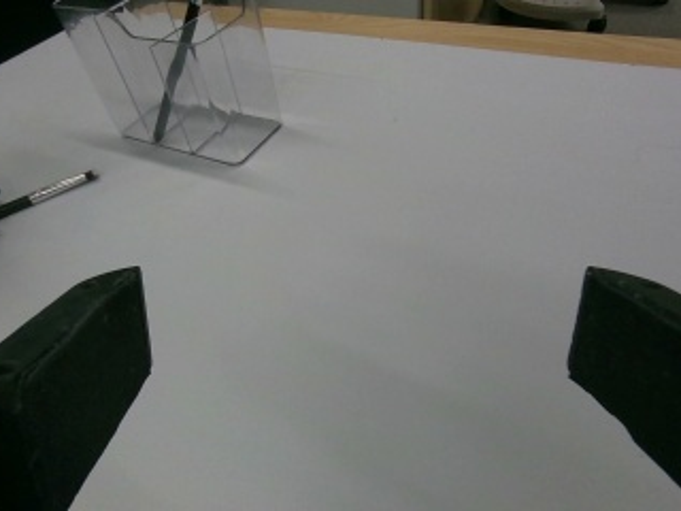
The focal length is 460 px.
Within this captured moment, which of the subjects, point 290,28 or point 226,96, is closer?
point 226,96

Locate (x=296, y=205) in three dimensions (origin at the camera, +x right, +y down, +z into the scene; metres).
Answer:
(-0.027, -0.031, 0.282)

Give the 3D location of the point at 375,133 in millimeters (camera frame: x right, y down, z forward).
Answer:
(24, -86, 325)

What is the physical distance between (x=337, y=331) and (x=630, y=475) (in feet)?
0.401

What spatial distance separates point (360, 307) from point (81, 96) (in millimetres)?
365

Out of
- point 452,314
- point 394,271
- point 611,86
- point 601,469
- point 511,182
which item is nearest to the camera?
point 601,469

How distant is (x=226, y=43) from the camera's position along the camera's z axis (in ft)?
0.878

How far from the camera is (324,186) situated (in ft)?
0.956

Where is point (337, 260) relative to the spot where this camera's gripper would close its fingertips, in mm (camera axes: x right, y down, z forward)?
(-5, -4, 135)

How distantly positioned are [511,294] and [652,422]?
148 mm

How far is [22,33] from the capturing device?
2.725ft

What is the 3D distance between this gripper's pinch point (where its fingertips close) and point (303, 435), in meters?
0.100

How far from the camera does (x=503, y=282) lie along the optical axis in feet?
0.746

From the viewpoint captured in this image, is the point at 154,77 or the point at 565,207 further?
the point at 154,77

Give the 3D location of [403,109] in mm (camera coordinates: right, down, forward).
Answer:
(46, -107, 341)

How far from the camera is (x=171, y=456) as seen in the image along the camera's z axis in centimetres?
18.4

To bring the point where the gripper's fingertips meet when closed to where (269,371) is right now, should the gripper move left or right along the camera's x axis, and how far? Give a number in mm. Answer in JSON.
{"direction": "left", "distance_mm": 35}

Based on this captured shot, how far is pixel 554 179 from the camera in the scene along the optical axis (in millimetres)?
273

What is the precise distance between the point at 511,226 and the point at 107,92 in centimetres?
29.0

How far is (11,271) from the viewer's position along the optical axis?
0.269m

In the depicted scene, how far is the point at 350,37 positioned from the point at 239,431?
0.377m

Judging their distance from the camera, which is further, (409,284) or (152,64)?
(152,64)

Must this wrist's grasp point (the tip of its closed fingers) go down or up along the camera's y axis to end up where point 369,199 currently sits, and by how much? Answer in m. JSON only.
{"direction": "up", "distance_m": 0.040}

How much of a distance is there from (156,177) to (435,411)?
24.2 cm

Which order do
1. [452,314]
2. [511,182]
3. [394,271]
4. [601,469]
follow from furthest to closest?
[511,182] > [394,271] > [452,314] > [601,469]

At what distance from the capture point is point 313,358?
209mm

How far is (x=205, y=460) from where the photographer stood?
182 millimetres
